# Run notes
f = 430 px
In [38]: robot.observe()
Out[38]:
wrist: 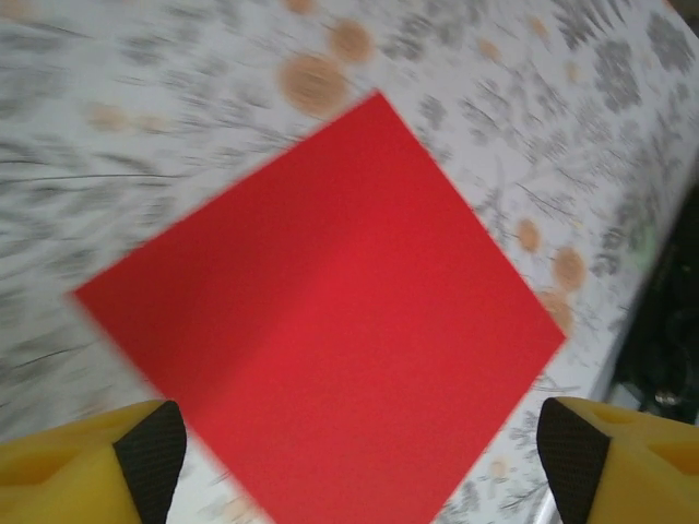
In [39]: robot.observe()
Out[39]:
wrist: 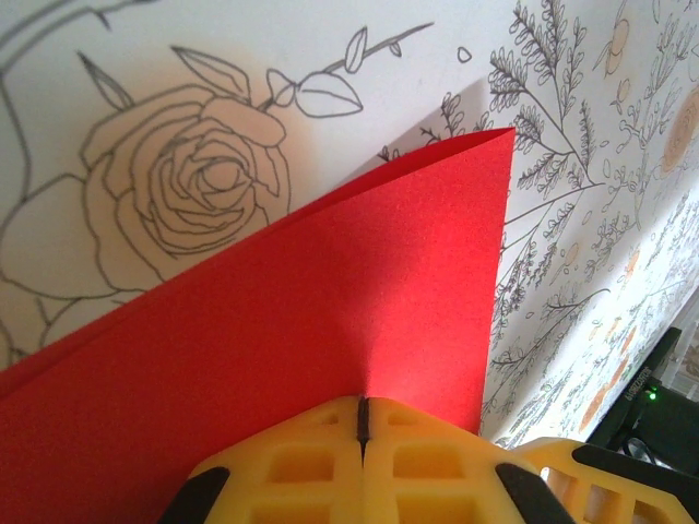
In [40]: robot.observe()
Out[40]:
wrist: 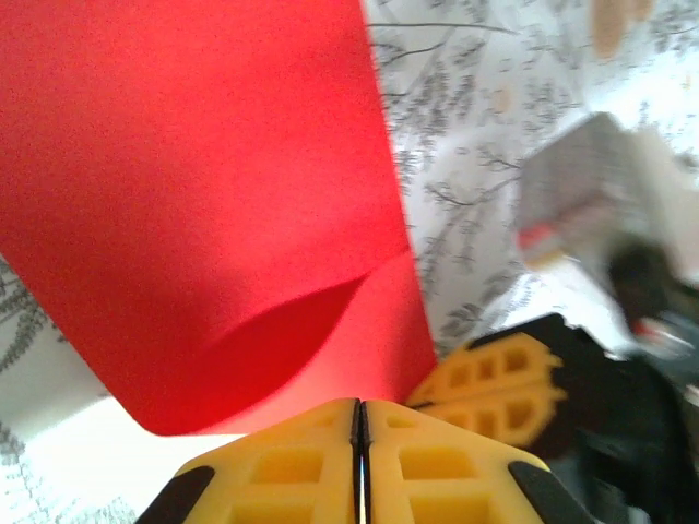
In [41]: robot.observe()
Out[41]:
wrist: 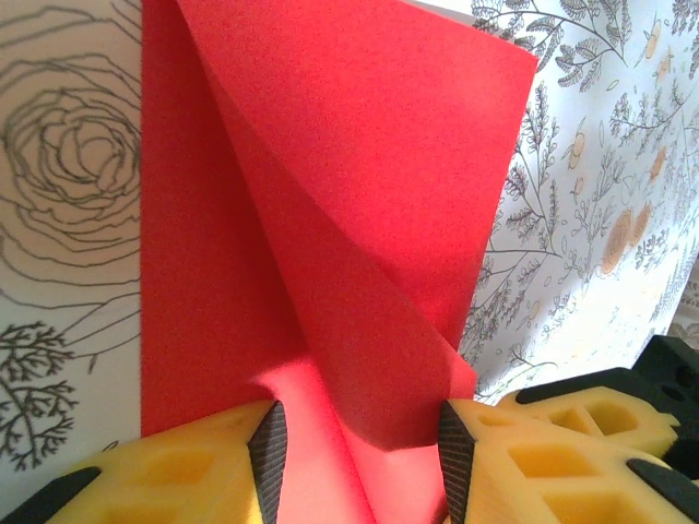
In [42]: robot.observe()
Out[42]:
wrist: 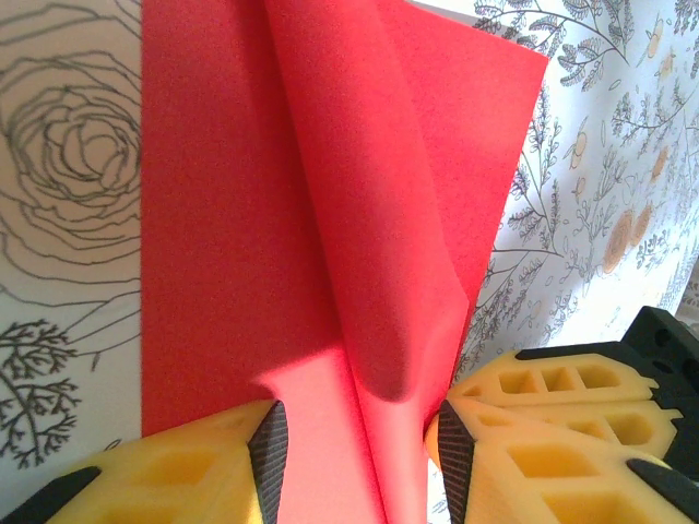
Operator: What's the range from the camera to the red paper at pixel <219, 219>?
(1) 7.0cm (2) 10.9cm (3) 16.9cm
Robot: (1)
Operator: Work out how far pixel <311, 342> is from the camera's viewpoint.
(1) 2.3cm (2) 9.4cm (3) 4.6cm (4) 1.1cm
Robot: (2)
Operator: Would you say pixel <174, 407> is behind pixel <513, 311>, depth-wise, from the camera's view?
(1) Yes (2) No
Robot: (2)
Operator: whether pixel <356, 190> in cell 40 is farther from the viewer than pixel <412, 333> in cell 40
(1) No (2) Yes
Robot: (1)
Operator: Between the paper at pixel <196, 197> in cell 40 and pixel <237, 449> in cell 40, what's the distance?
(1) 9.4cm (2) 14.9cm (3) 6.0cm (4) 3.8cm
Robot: (3)
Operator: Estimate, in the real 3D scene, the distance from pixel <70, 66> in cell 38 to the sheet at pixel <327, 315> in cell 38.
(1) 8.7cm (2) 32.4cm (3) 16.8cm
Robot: (3)
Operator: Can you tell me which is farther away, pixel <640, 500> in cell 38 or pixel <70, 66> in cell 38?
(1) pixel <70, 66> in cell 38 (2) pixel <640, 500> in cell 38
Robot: (1)
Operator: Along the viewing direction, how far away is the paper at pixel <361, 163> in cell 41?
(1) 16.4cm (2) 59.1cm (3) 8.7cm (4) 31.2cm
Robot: (3)
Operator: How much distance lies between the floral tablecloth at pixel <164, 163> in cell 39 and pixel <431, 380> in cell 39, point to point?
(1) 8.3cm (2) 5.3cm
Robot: (1)
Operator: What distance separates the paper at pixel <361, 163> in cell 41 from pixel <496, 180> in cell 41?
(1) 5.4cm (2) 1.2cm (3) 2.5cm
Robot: (1)
